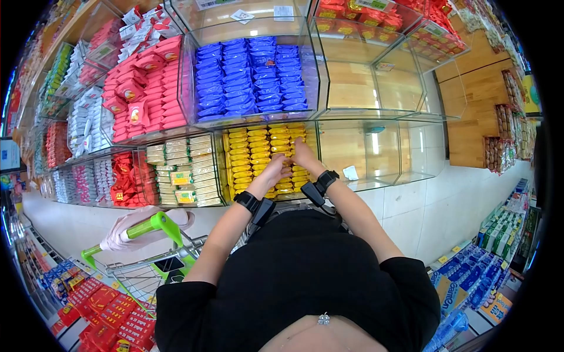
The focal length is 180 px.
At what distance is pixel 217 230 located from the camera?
367mm

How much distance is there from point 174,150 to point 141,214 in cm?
24.5

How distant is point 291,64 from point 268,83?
90mm

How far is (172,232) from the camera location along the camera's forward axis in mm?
331

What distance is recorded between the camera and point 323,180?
0.43m

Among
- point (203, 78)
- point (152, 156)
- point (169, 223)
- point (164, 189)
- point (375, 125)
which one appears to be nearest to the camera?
point (169, 223)

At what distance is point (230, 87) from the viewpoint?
15.94 inches

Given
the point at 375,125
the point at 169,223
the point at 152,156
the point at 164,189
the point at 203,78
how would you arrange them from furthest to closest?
1. the point at 375,125
2. the point at 164,189
3. the point at 152,156
4. the point at 203,78
5. the point at 169,223

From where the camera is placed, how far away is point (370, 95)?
565 mm

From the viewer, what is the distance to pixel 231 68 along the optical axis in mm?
395

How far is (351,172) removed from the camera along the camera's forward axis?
0.73 metres

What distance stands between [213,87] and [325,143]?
0.50 m

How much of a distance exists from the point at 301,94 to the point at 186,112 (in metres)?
0.30

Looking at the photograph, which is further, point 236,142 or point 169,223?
point 236,142

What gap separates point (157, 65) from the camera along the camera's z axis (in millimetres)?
335

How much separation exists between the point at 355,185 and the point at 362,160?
0.379 ft

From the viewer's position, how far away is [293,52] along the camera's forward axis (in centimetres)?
44.2

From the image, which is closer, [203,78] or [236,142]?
[203,78]

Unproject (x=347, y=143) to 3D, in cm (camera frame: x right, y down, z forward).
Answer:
(31.8, -10.4, 72.7)

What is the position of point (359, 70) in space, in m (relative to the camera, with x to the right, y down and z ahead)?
(0.319, -0.357, 0.543)

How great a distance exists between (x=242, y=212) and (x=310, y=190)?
17.3 centimetres

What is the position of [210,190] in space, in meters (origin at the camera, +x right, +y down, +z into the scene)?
(-0.193, 0.071, 0.535)
